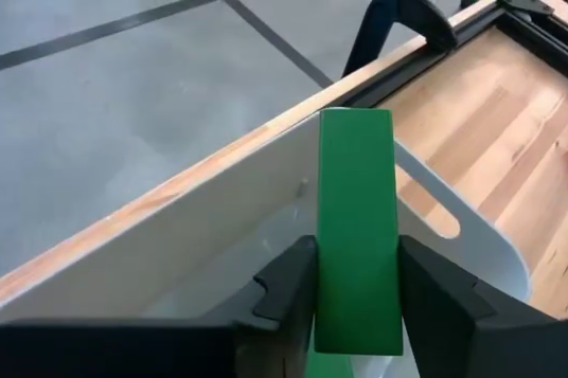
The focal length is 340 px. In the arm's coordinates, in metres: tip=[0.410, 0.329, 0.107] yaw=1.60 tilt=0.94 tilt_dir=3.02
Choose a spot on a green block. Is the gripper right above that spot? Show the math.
Green block: at (359, 329)
Where the gripper would land: (359, 253)
Gap right in the image ~ -0.004 m
Gap up in the image ~ -0.025 m
Image right, in the arm's axes = (cos(yaw), sin(yaw)) = (cos(1.60), sin(1.60)) = (-0.029, 1.000)
Image up, in the arm's axes = (-sin(yaw), cos(yaw)) = (-1.000, -0.029)
Move = gap right * image right + gap up * image up = -0.004 * (-0.029, 1.000) + (-0.025) * (-1.000, -0.029) = (0.025, -0.003) m
New position = tip + move = (0.410, 0.329) + (0.025, -0.003) = (0.435, 0.326) m
Length of the move = sqrt(0.025**2 + (-0.003)**2) = 0.025 m
Lined up (within 0.02 m)? 0.025 >= 0.02, so no
